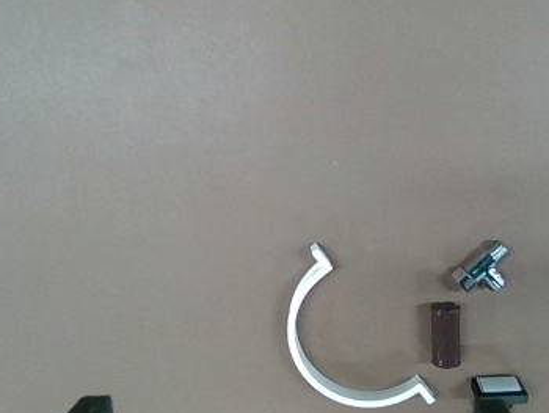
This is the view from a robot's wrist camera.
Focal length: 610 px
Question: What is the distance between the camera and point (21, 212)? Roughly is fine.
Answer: The camera depth at point (21, 212) is 64 cm.

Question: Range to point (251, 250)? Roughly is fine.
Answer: The depth of point (251, 250) is 62 cm.

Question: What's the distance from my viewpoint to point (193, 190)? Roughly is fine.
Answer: Measured from the camera, point (193, 190) is 62 cm away.

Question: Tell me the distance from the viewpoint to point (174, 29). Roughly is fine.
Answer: Judging by eye, point (174, 29) is 60 cm from the camera.

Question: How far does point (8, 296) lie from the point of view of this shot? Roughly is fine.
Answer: The depth of point (8, 296) is 65 cm.

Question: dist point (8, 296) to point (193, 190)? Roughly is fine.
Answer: The actual distance between point (8, 296) and point (193, 190) is close to 22 cm.

